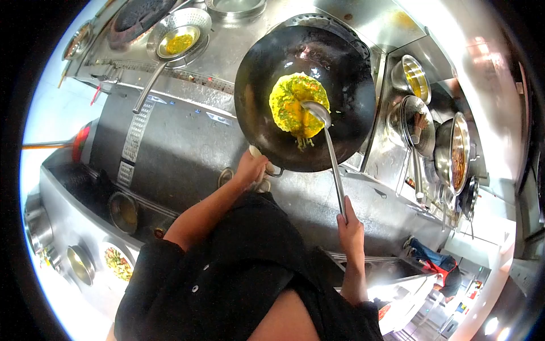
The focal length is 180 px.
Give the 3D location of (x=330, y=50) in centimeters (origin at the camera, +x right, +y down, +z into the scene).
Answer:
(15.2, -44.7, 45.7)

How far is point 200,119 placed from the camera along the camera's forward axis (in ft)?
4.066

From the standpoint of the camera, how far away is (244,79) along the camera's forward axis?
1.370ft

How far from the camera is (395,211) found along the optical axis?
1963mm

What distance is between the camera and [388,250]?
1.974 metres

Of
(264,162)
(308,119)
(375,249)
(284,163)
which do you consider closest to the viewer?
(264,162)

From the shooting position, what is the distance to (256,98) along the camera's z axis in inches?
19.25

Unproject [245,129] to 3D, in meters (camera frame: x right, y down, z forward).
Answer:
(-0.112, -0.146, 0.464)

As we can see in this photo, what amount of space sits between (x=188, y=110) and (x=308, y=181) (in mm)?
1209

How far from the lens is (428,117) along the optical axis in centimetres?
62.4

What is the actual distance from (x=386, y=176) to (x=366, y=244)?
4.547 feet

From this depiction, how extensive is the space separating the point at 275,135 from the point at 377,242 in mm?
2030

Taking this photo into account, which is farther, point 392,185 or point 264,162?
point 392,185

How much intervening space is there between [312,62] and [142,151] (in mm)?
1471

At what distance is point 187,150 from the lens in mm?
1228

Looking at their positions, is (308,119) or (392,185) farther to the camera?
(392,185)

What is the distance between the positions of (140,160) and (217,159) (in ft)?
2.427

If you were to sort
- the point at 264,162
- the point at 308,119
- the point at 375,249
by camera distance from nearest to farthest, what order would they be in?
the point at 264,162 < the point at 308,119 < the point at 375,249

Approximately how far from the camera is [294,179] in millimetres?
1505

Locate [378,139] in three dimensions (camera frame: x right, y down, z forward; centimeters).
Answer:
(44.6, -20.5, 74.0)

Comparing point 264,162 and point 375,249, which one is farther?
point 375,249

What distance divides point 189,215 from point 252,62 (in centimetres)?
43.1

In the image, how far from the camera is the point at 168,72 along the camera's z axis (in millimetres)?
510
